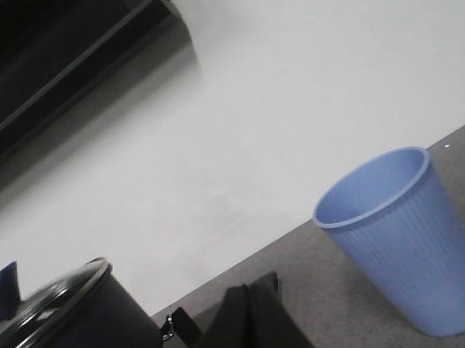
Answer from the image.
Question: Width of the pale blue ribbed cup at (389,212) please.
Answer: 6.3 centimetres.

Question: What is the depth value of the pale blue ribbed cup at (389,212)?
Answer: 23.7 centimetres.

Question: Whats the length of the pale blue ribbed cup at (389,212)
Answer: 12.3 centimetres.

